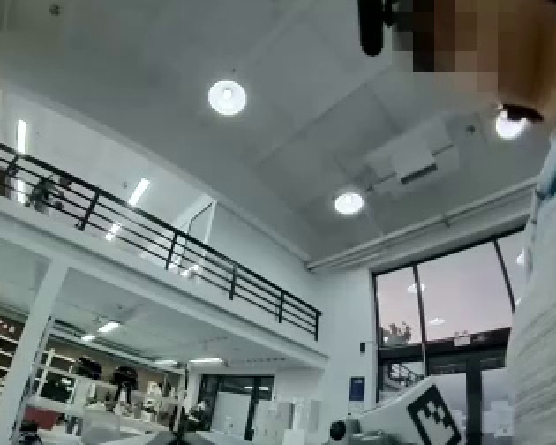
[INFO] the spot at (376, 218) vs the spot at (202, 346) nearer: spot at (202, 346)
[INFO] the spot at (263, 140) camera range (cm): 503
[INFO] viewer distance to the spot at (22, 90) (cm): 301
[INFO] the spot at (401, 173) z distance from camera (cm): 475
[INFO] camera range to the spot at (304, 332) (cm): 540
